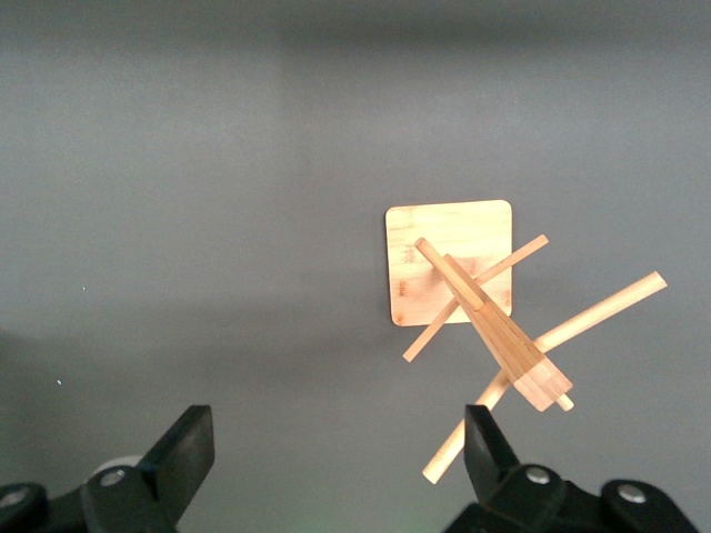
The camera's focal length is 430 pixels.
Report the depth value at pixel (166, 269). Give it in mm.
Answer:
roughly 586 mm
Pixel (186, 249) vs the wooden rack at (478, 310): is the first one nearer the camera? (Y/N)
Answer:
N
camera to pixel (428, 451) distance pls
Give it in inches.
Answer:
roughly 24.9 in
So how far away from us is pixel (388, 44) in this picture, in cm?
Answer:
roughly 52.4 cm
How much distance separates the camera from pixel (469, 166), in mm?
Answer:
roughly 550 mm
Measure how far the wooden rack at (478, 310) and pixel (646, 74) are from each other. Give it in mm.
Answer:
roughly 415 mm
